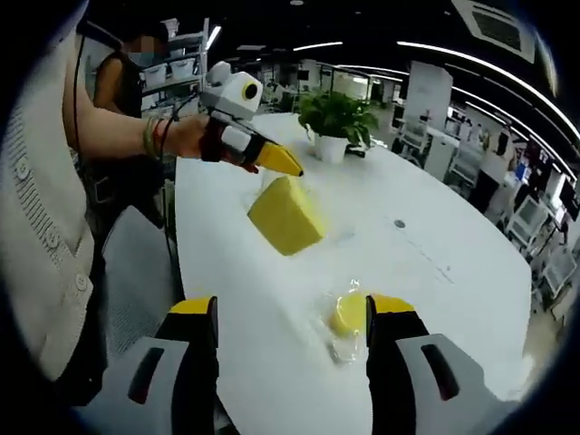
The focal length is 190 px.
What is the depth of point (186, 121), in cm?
21.7
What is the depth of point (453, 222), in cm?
54.4
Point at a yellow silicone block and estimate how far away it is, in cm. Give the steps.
Pixel: (283, 213)
Opposite edges: (266, 189), (305, 247)
Size in the image = sqrt((305 - 266)**2 + (247 - 189)**2) = 70 px
Actual size ~ 8.4 cm
Distance = focal length * actual size / size in the image = 190 * 8.4 / 70 = 22.8 cm
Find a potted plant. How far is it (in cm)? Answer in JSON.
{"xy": [341, 120], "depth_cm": 67.1}
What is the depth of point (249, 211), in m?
0.246
